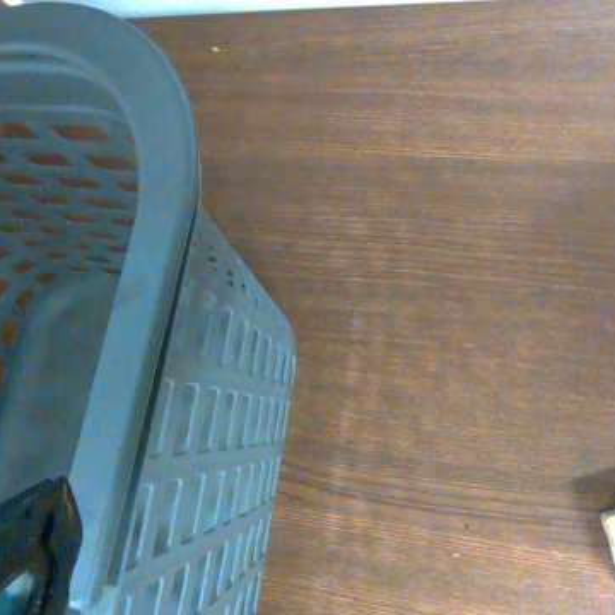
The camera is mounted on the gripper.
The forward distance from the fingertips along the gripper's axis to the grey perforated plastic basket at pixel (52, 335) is 326 mm.
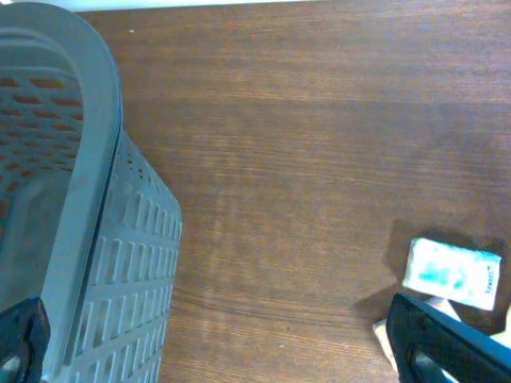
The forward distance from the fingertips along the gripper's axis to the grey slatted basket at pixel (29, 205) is 327 mm.
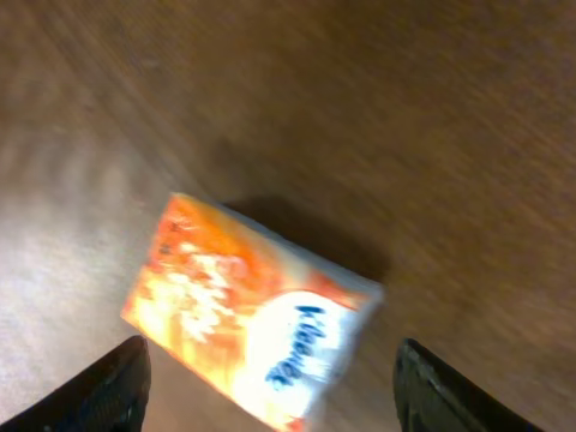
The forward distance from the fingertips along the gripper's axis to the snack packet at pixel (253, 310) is 23 mm.
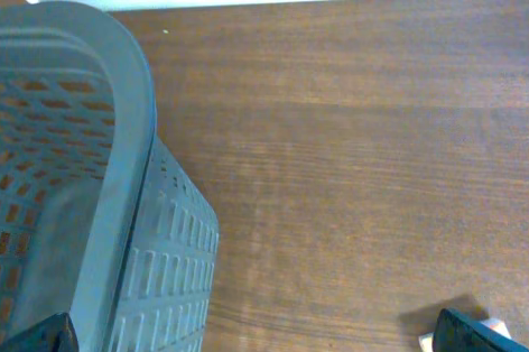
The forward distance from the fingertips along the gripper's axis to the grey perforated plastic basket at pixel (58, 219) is 320 mm.
